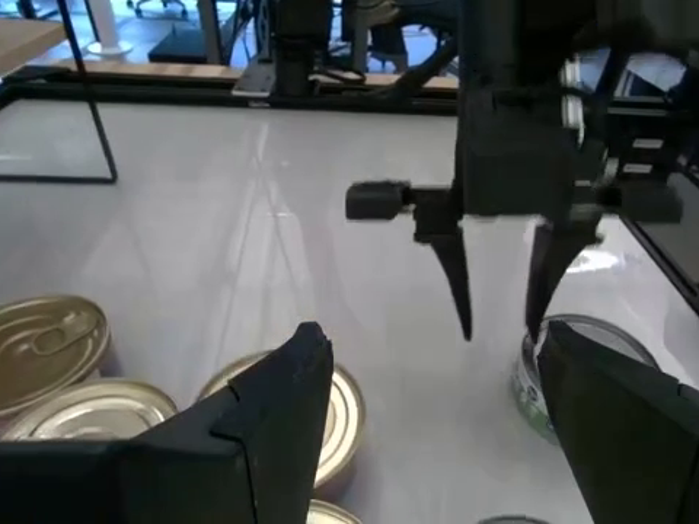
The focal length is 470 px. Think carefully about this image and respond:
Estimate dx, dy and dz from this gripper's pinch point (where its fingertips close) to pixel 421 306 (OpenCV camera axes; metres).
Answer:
(0.037, 0.014, 0.257)

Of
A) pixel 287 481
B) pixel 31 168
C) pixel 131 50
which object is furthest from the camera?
pixel 131 50

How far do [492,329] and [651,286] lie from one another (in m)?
0.164

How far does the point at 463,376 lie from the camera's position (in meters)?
0.312

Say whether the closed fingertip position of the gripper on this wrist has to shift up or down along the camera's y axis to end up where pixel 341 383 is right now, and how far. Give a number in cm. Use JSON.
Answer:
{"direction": "down", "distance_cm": 4.4}

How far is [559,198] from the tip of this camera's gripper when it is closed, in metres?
0.130

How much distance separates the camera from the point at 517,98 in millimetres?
230

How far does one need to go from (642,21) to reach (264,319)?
286 millimetres

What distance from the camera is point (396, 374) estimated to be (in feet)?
1.028

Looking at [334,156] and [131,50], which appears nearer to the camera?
[334,156]

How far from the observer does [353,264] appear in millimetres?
405

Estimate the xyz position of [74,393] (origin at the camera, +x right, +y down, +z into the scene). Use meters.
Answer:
(-0.136, 0.066, 0.245)

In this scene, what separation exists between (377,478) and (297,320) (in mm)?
133

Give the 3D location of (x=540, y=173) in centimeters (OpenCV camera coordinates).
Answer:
(8.3, -3.8, 19.8)

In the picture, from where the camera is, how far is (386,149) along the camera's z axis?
1.913ft

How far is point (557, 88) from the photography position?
0.728 feet

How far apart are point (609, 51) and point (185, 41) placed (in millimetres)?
2326

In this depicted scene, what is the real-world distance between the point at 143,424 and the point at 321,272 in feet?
0.627

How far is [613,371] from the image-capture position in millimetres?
74

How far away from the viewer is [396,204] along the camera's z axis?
0.262 meters

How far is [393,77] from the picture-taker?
748 mm

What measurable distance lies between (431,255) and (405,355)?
12.0 centimetres

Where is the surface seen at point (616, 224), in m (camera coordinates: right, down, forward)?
(0.278, -0.039, 0.466)

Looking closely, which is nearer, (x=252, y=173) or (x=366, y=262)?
(x=366, y=262)

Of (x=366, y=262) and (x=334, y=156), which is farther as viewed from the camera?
(x=334, y=156)

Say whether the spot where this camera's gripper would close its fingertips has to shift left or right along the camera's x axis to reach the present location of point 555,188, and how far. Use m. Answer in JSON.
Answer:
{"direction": "right", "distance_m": 0.071}

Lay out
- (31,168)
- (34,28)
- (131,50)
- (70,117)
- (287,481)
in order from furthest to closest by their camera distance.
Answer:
(131,50) > (70,117) > (31,168) > (34,28) > (287,481)
